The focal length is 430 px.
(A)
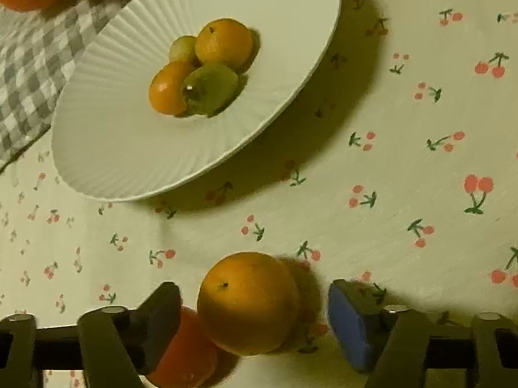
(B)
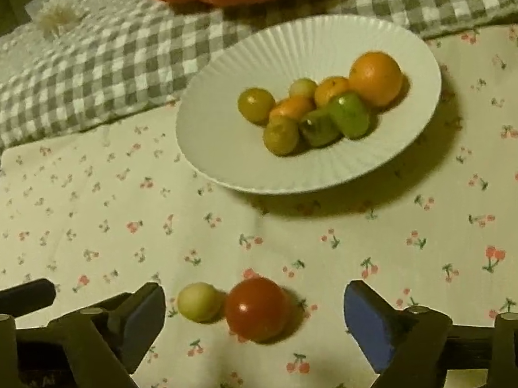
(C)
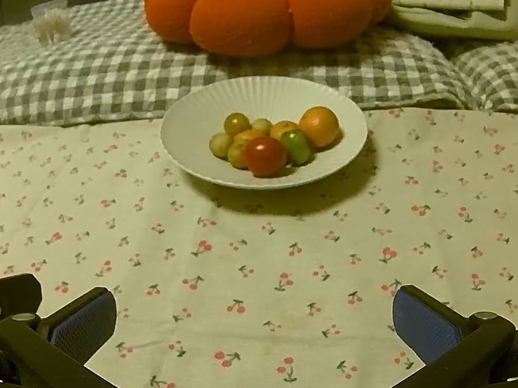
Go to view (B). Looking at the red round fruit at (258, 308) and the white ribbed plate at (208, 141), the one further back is the white ribbed plate.
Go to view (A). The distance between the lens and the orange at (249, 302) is 0.147 m.
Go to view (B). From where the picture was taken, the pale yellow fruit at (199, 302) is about 0.250 m away.
